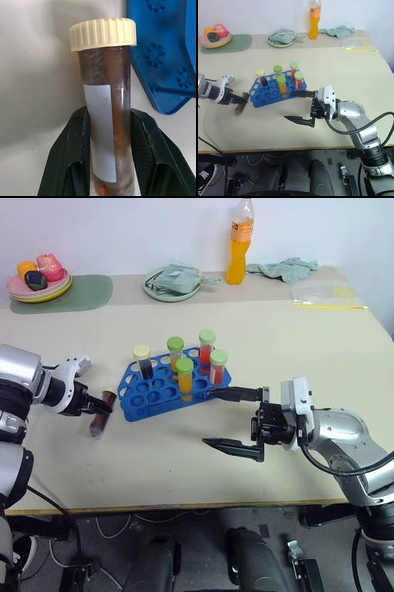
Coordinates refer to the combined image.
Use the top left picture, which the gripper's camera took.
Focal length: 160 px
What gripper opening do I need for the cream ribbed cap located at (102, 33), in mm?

12 mm

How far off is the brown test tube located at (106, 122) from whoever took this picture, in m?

0.082 m

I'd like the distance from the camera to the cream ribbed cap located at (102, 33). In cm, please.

7.1 cm

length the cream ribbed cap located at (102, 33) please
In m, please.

0.032 m

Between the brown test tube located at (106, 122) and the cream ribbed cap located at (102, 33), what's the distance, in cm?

4.2 cm

